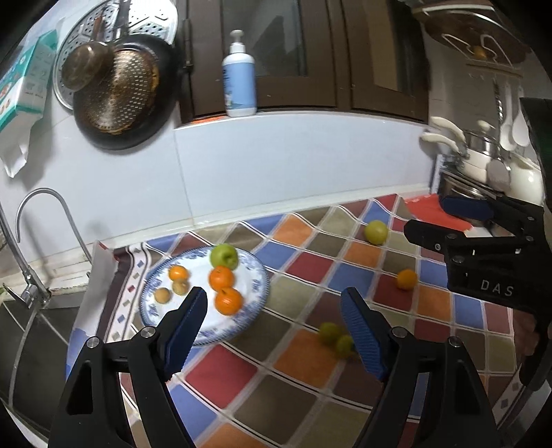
What's the minimum gripper opening that fits around the orange seen at (x=228, y=301) in m? Answer in JSON.

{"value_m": 0.037}

The yellow-green round fruit seen at (x=376, y=231) from the green apple seen at (x=223, y=254), distance in m? Answer in JSON.

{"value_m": 0.289}

For the orange seen at (x=228, y=301) and the yellow-green round fruit seen at (x=376, y=231), whose distance to the camera is larger? Answer in JSON.

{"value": "yellow-green round fruit"}

Along the viewing direction, how far away is the blue-and-white plate seen at (x=252, y=277) in m? Answer in JSON.

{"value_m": 0.336}

